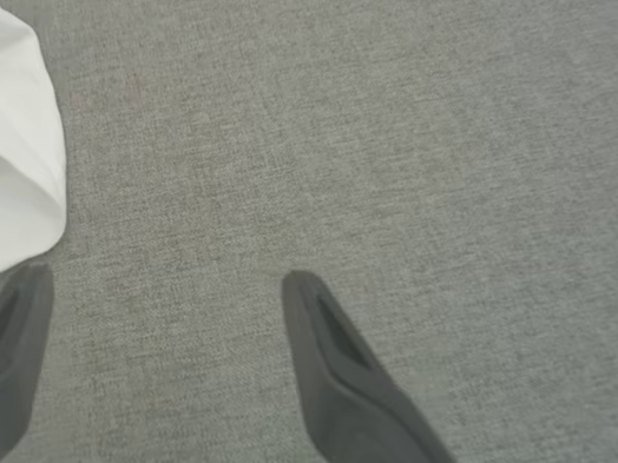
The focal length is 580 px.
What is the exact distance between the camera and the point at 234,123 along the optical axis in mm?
188

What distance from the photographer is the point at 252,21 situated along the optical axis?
21.2cm

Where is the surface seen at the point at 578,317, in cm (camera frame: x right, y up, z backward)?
(6.6, -2.2, -17.0)

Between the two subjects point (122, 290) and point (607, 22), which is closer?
point (122, 290)

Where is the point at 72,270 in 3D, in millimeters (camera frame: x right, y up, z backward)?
(-67, -12, -159)

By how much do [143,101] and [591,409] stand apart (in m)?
0.150

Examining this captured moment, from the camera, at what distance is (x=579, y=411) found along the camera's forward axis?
0.521 feet

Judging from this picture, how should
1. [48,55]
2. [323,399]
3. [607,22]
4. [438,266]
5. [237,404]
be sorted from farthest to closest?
[607,22] → [48,55] → [438,266] → [237,404] → [323,399]

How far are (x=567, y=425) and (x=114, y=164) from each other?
0.138 metres

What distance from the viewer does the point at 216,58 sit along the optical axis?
20.2 cm

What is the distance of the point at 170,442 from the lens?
142mm

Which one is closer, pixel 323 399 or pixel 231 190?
pixel 323 399

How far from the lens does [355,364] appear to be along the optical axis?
0.090 meters

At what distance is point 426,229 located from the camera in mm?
176

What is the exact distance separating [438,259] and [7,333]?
0.397 feet

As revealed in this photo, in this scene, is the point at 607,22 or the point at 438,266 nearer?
the point at 438,266

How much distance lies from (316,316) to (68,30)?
16.7 cm

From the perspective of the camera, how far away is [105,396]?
14.5cm

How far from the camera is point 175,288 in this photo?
160 mm

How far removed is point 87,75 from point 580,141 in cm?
15.6

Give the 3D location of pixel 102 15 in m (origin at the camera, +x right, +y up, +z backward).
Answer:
(-0.077, 0.083, -0.211)

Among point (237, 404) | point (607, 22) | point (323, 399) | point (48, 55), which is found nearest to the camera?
point (323, 399)

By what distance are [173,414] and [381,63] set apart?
13.2cm
